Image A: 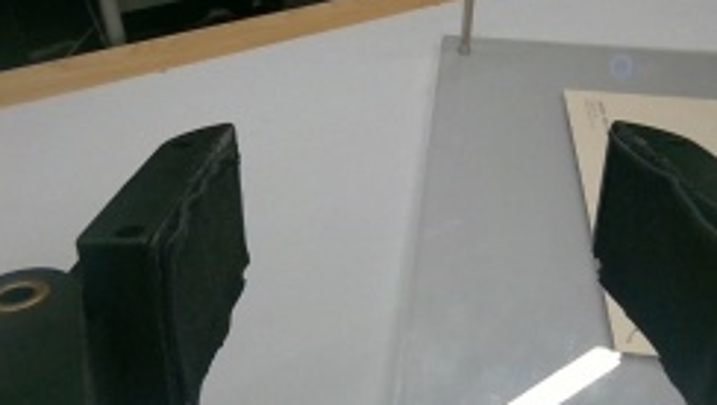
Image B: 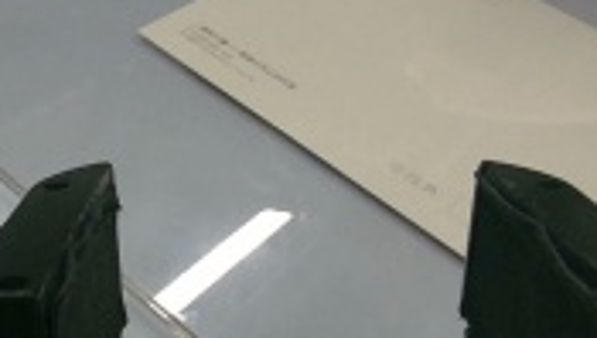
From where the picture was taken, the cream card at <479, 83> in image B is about 25.7 centimeters away.
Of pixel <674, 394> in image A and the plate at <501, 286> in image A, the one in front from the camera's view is pixel <674, 394> in image A.
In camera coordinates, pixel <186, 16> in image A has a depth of 213.5 centimeters.
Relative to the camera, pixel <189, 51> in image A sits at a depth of 44.8 centimeters.
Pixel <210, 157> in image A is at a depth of 9.4 centimeters.
